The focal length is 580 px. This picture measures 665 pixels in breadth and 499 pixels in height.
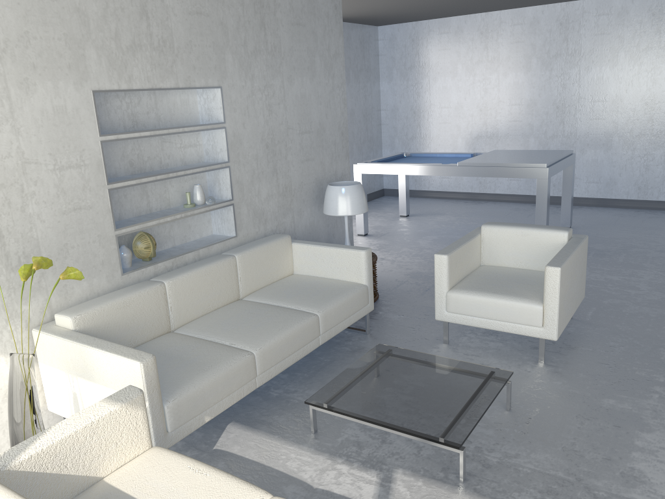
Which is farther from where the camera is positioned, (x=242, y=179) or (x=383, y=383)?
(x=242, y=179)

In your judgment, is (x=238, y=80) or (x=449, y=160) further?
(x=449, y=160)

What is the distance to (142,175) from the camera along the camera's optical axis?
11.1 ft

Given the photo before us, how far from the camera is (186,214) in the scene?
3.52 metres

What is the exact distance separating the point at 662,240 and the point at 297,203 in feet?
12.4

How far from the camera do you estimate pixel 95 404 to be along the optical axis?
6.57ft

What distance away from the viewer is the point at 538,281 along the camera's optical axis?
141 inches

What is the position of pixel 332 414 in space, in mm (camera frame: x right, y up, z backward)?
(2, -773, -2692)

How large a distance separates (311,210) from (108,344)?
237 centimetres

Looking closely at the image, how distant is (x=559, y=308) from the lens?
324cm

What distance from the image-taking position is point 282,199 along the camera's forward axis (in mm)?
4300

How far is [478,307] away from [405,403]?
104cm

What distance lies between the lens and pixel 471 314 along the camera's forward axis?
3.50 m

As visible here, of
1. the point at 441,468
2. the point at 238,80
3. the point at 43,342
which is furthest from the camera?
the point at 238,80

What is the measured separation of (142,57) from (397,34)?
19.2 ft

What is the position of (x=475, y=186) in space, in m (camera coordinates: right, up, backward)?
(2.04, 0.89, -8.19)

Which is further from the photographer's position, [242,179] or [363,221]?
[363,221]

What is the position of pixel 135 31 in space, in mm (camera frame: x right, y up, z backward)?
(-1060, 1172, -3097)

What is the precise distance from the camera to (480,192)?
8174 millimetres

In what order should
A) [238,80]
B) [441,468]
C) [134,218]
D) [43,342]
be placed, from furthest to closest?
[238,80] → [134,218] → [43,342] → [441,468]

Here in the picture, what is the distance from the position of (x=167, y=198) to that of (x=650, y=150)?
19.3ft

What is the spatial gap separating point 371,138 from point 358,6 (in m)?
2.45

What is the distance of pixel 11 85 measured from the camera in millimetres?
2588
